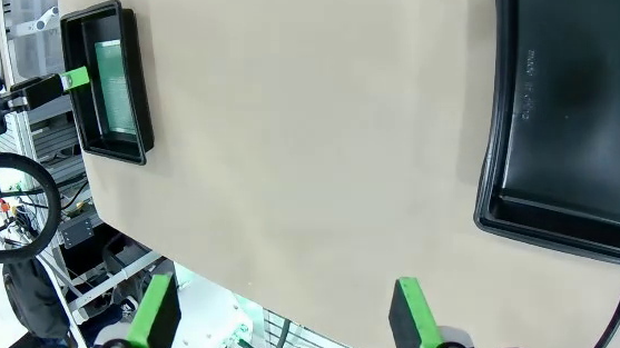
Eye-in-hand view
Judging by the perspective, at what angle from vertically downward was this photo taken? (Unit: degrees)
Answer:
40
